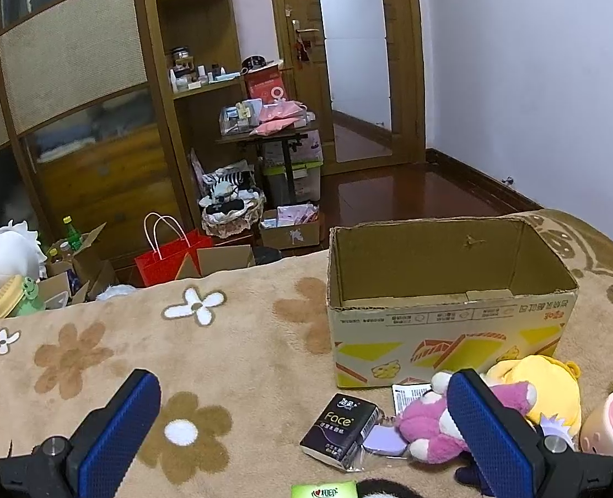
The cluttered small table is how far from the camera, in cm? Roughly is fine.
115

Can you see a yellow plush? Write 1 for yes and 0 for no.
1

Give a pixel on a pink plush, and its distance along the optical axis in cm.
(436, 427), 23 cm

